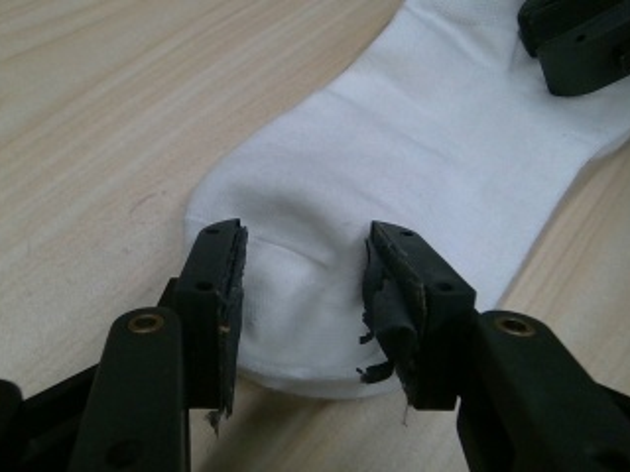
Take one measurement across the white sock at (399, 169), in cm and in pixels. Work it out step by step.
Real size ≈ 8.1 cm
Endpoints: (329, 87), (503, 290)
Size in the image = √((503 − 329)² + (290 − 87)²) = 267 px
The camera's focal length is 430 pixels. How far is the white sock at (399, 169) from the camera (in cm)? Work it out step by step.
Distance from the camera = focal length × real size ÷ size in the image = 430 × 8.1 ÷ 267 = 13.0 cm
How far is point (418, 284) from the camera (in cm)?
7.2
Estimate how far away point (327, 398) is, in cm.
9.7
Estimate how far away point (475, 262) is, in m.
0.112
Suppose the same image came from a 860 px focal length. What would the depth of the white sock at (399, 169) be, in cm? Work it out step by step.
Distance from the camera = focal length × real size ÷ size in the image = 860 × 8.1 ÷ 267 = 26.1 cm
